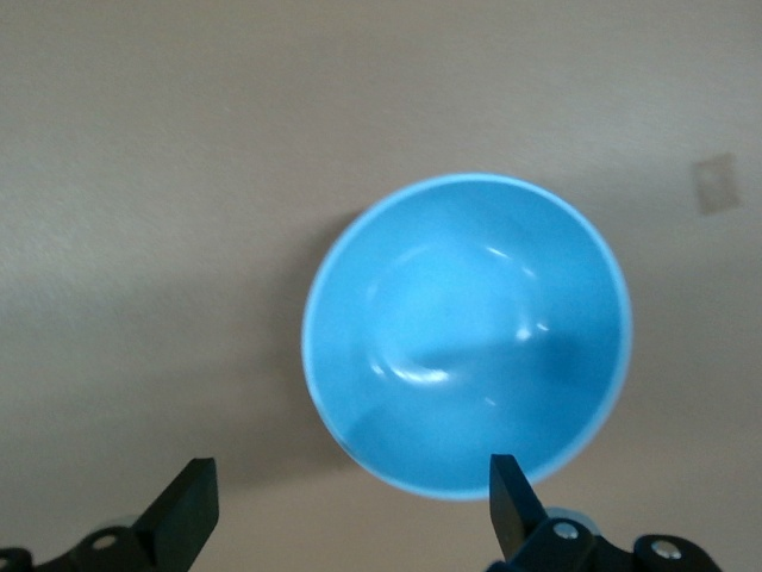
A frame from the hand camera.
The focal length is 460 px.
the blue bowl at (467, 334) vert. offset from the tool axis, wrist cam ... 1.3 inches up.
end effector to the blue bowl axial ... 3.1 inches.
